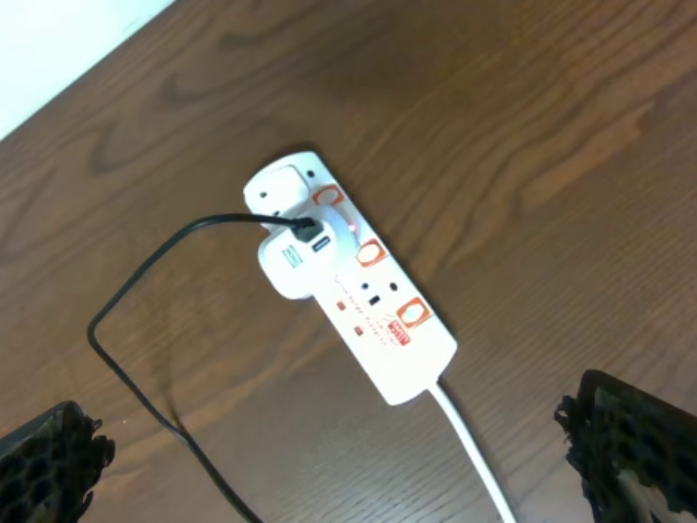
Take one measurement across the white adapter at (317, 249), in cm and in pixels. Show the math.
True size ≈ 20.4 cm
Endpoints: (260, 173), (423, 391)
Apparent size = √((423 - 260)² + (391 - 173)²) = 272 px
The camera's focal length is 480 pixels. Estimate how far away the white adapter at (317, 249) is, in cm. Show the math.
Depth = focal length × true size / apparent size = 480 × 20.4 / 272 = 36.0 cm
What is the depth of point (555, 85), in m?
0.37
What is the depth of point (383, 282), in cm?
35.2
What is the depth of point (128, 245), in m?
0.43
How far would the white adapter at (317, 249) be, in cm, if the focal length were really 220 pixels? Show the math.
Depth = focal length × true size / apparent size = 220 × 20.4 / 272 = 16.5 cm
